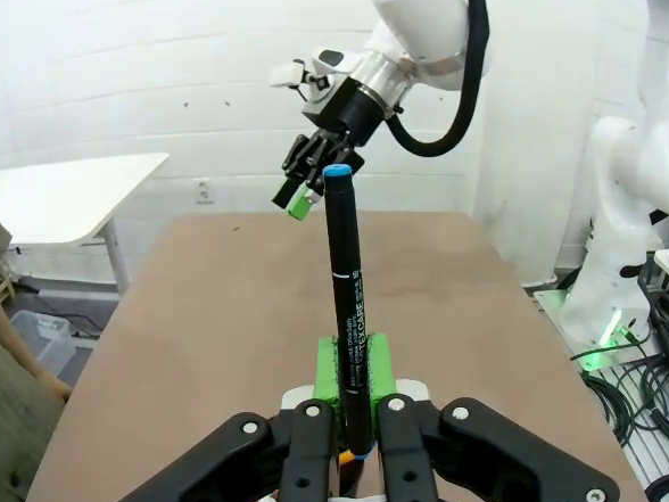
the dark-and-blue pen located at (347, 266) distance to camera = 121 mm
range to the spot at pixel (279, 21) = 1406 mm
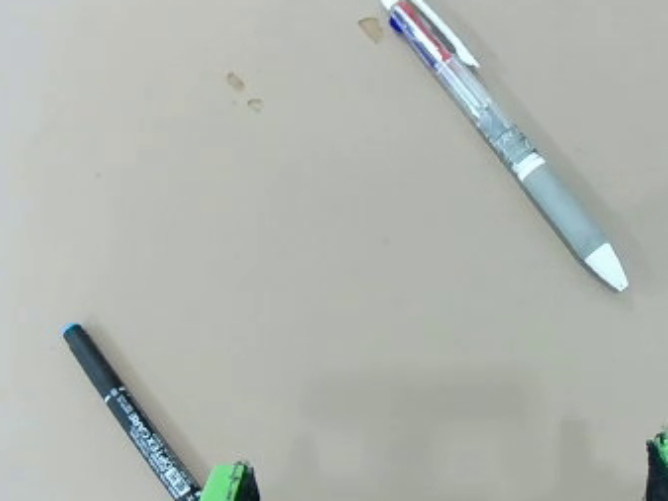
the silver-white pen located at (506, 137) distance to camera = 243 mm
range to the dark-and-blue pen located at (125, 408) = 268 mm
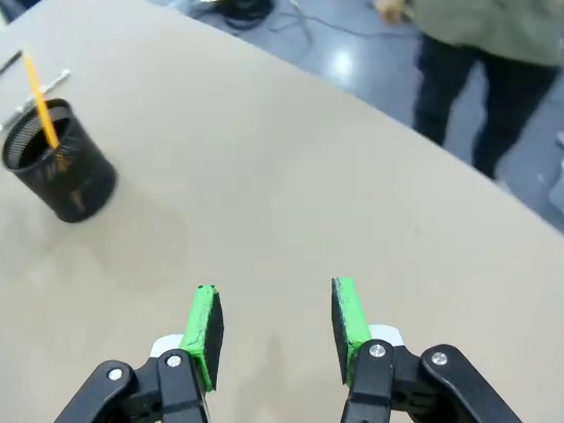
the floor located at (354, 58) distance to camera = 1675 mm
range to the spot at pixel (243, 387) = 263 mm
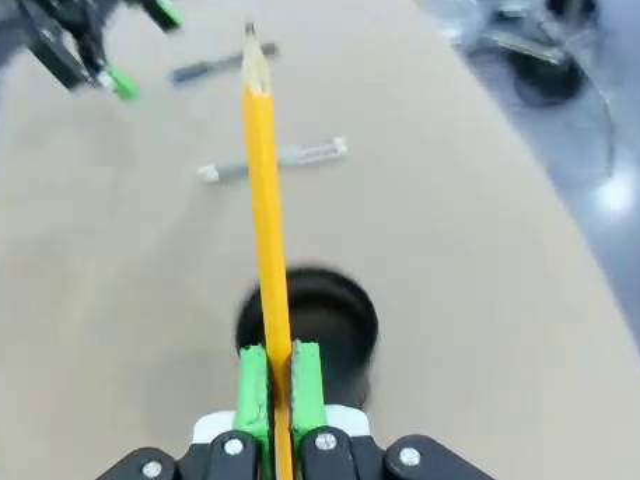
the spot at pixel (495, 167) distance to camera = 475 mm
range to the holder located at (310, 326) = 329 mm
